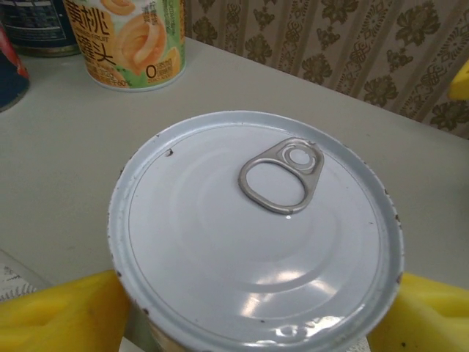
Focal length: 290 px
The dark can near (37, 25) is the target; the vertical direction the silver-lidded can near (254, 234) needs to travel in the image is up.
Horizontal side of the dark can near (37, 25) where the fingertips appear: right
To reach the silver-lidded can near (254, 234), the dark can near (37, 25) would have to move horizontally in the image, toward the right.
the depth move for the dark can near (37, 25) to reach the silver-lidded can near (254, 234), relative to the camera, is closer
